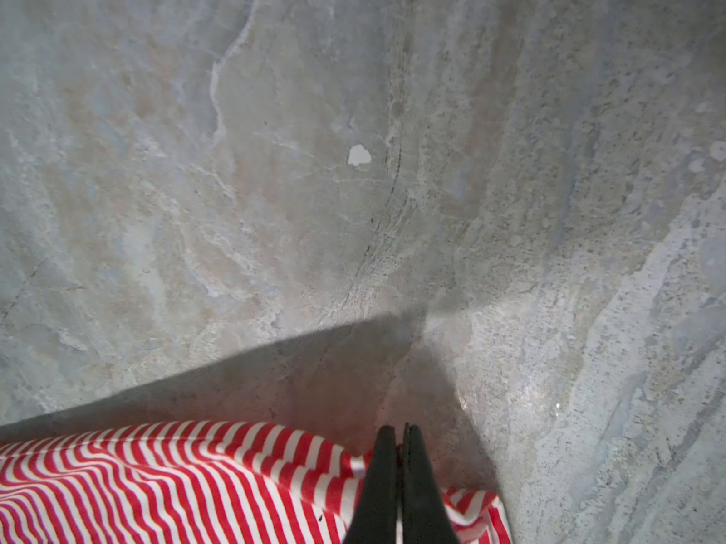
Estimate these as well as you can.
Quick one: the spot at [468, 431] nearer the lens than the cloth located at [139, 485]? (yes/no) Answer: Yes
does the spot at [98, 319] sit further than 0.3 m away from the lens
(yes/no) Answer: No
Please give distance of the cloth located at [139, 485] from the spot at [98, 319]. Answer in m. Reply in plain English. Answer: The direct distance between the cloth located at [139, 485] and the spot at [98, 319] works out to 0.079 m.
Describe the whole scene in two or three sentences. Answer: A red and white striped cloth lies along the bottom left of a grey, stone-patterned surface. The dark tips of a gripper reach in from the bottom edge, over the cloth. A shadow falls across the surface just above the cloth, and most of the rest of the surface is bare.
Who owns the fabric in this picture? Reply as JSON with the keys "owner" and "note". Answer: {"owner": null, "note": "The photo doesn't show who owns the fabric, so I can't tell."}
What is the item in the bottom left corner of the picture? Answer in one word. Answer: Cloth
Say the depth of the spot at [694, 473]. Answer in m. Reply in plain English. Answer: The spot at [694, 473] appears at a camera distance of 0.116 m.
